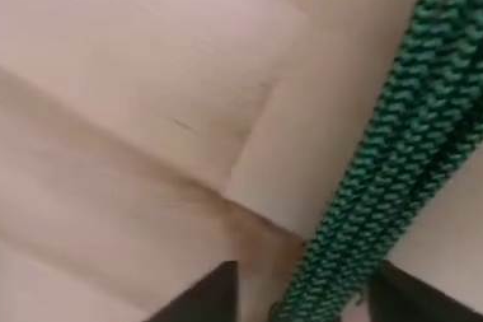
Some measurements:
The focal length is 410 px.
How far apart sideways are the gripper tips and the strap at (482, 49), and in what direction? 2.4 centimeters right.
